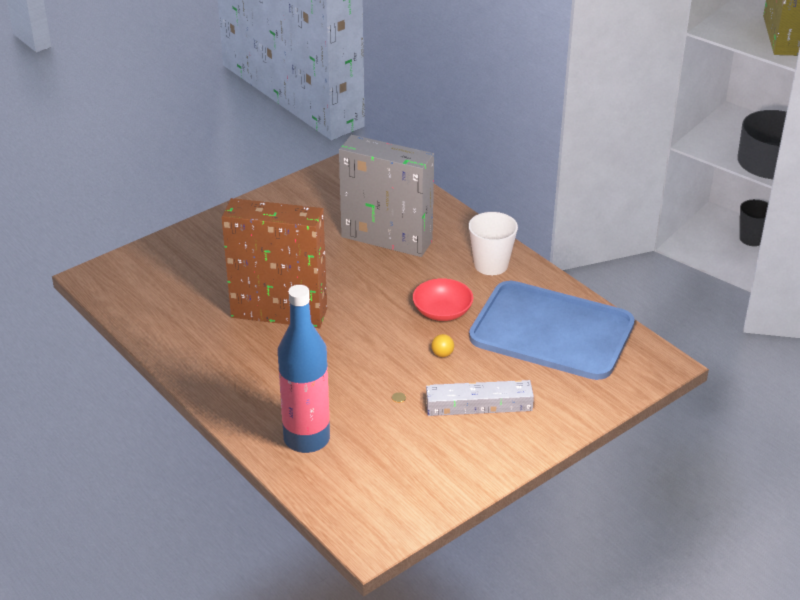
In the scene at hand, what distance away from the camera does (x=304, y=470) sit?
2232 mm

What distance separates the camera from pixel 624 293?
11.780ft

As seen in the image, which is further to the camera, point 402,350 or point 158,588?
point 158,588

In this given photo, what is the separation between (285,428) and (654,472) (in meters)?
1.138

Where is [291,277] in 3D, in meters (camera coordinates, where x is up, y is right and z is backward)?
(0.039, -0.188, -2.444)

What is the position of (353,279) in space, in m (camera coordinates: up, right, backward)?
(0.038, -0.086, -2.617)

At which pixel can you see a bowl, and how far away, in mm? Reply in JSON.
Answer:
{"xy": [443, 299], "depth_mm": 2564}

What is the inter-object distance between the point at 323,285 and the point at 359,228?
0.235 meters

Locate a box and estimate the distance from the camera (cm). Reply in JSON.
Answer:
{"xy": [479, 398], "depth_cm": 231.4}

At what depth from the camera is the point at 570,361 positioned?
7.981ft

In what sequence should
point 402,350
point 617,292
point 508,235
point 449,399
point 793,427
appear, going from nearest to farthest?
point 449,399 → point 402,350 → point 508,235 → point 793,427 → point 617,292

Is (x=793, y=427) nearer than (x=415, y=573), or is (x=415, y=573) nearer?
(x=415, y=573)

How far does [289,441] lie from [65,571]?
86.0cm

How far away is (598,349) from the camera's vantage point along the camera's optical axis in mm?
2458

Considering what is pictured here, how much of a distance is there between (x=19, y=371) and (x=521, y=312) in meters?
1.397

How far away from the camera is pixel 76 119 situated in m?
4.244

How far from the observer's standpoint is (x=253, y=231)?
239.7 centimetres

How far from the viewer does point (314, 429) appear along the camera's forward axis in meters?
2.235

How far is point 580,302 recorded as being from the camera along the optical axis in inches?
100.34
